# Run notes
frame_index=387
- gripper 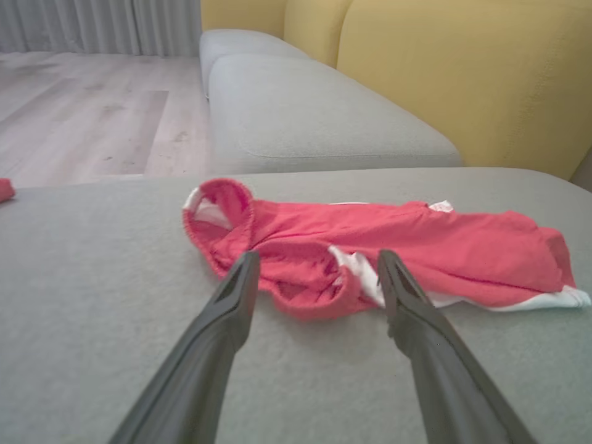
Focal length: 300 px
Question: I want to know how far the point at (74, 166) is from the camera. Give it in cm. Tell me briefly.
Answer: 116.7 cm, roughly.

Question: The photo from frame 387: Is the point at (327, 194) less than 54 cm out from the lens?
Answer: yes

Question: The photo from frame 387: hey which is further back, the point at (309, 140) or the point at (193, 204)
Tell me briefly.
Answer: I think the point at (309, 140).

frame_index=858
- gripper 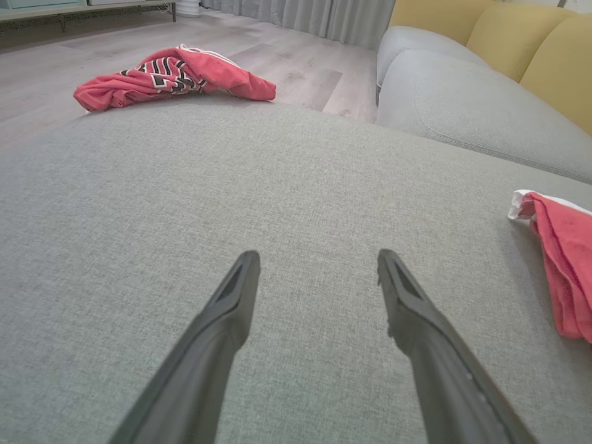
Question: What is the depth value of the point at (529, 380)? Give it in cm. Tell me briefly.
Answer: Roughly 16.5 cm from the viewpoint.

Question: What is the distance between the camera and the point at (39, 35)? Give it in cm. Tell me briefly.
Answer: Estimated at 173.8 cm.

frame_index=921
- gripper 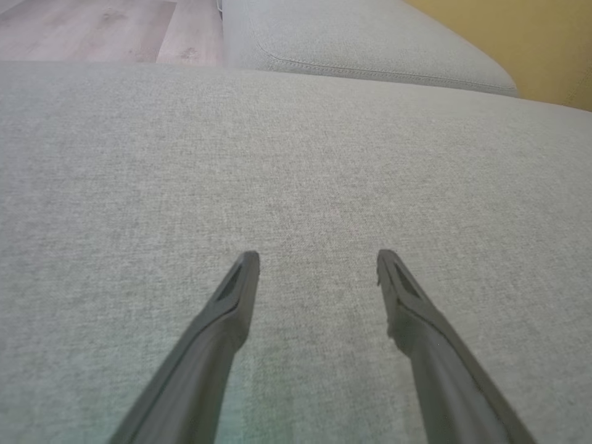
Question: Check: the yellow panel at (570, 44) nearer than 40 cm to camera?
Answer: no

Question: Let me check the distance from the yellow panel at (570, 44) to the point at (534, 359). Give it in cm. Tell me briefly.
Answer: They're about 70.6 cm apart.

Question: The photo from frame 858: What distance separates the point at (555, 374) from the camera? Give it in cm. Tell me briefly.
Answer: Depth: 16.9 cm.

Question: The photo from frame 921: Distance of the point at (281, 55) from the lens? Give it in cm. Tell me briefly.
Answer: 47.5 cm.

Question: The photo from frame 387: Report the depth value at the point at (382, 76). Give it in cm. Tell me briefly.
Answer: Roughly 111.0 cm from the viewpoint.

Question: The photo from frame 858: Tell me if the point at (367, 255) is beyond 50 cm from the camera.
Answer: no

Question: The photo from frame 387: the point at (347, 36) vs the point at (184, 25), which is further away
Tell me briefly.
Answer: The point at (184, 25) is the farther one.

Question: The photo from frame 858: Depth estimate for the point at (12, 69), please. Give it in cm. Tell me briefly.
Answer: It's about 132.9 cm away.

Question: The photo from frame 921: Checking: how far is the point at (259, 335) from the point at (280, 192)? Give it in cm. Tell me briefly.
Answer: ~7.8 cm

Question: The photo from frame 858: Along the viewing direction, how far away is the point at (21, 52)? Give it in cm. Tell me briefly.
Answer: Around 149.3 cm.

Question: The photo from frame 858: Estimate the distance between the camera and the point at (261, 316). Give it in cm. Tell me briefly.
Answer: 17.9 cm from the camera.

